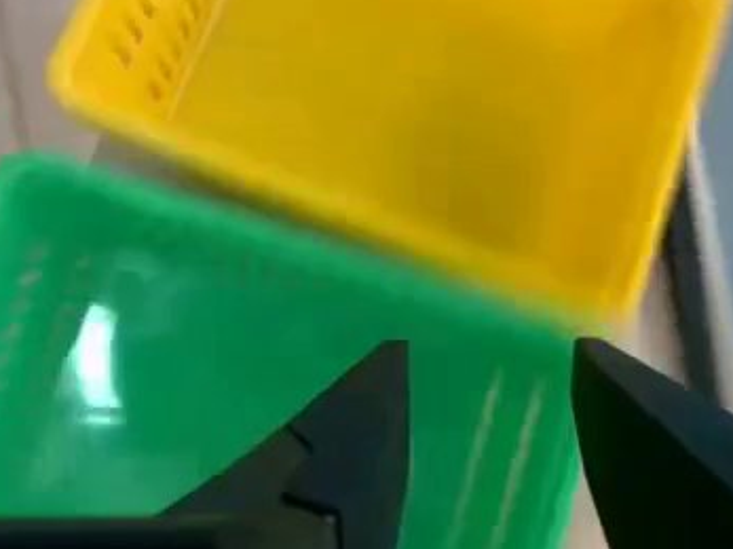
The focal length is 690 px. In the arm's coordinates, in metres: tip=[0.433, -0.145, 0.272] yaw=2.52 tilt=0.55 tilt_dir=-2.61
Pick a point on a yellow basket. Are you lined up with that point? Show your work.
Yellow basket: at (412, 53)
Going straight down, the gripper lands at: (338, 366)
Offset right in the picture ≈ 0.008 m
Offset up in the picture ≈ 0.110 m
Picture right, in the arm's axes = (cos(yaw), sin(yaw)) = (cos(2.52), sin(2.52)) = (-0.813, 0.582)
Picture up, in the arm's axes = (-sin(yaw), cos(yaw)) = (-0.582, -0.813)
Move = offset right * picture right + offset up * picture up = 0.008 * (-0.813, 0.582) + 0.110 * (-0.582, -0.813) = (-0.071, -0.085) m
Target = tip + move = (0.433, -0.145) + (-0.071, -0.085) = (0.362, -0.230) m
Distance to move = sqrt((-0.071)^2 + (-0.085)^2) = 0.111 m
Lined up (within 0.02 m)? 0.111 >= 0.02, so no
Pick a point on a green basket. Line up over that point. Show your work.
Green basket: at (89, 440)
Going straight down, the gripper lands at: (338, 366)
Offset right in the picture ≈ -0.086 m
Offset up in the picture ≈ -0.020 m
Picture right, in the arm's axes = (cos(yaw), sin(yaw)) = (cos(2.52), sin(2.52)) = (-0.813, 0.582)
Picture up, in the arm's axes = (-sin(yaw), cos(yaw)) = (-0.582, -0.813)
Move = offset right * picture right + offset up * picture up = -0.086 * (-0.813, 0.582) + (-0.020) * (-0.582, -0.813) = (0.082, -0.034) m
Target = tip + move = (0.433, -0.145) + (0.082, -0.034) = (0.515, -0.179) m
Distance to move = sqrt(0.082^2 + (-0.034)^2) = 0.089 m
Already lined up (within 0.02 m)? 0.089 >= 0.02, so no
